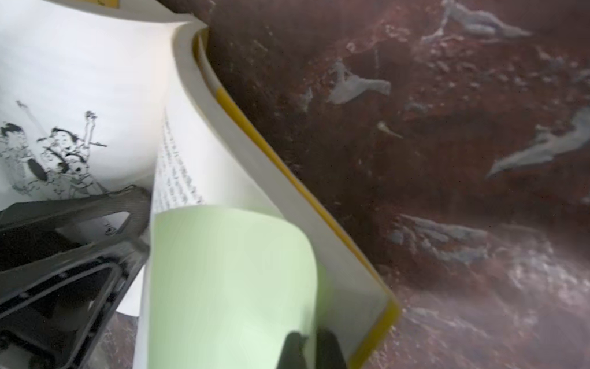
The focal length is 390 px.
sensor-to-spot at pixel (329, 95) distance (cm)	13.8
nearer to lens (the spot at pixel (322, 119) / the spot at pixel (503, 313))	spot at pixel (503, 313)
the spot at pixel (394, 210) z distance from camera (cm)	13.6
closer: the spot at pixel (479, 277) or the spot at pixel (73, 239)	spot at pixel (479, 277)
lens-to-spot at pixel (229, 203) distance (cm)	12.1
